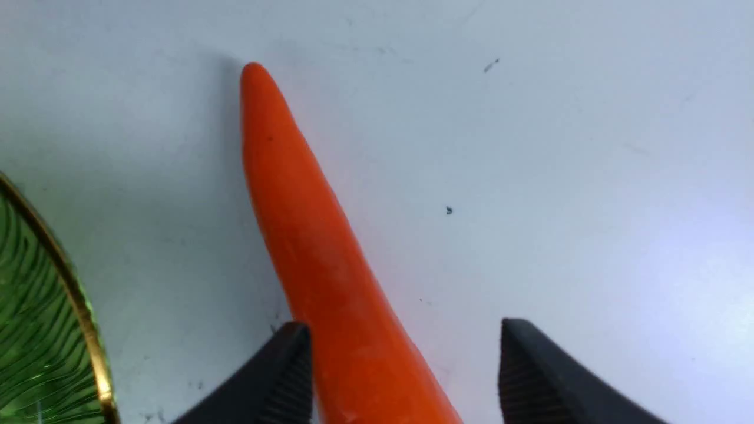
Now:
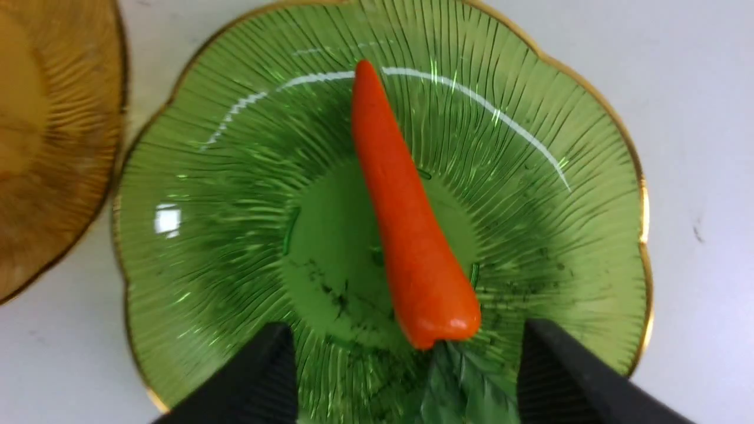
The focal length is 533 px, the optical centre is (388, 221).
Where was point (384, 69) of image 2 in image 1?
out of view
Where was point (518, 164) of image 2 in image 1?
out of view
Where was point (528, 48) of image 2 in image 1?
out of view
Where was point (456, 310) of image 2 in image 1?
out of view
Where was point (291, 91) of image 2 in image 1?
out of view
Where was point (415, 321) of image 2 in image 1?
out of view
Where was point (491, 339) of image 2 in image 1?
out of view
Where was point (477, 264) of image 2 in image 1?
out of view
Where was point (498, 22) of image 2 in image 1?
out of view
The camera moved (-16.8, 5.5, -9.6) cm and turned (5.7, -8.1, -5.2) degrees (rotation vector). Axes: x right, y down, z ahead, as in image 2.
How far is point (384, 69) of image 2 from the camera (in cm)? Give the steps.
Match in image 1: out of view, so can't triangulate
Depth by eye ≈ 26.4 cm
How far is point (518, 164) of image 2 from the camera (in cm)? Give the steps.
Match in image 1: out of view, so can't triangulate
Depth by eye ≈ 27.7 cm
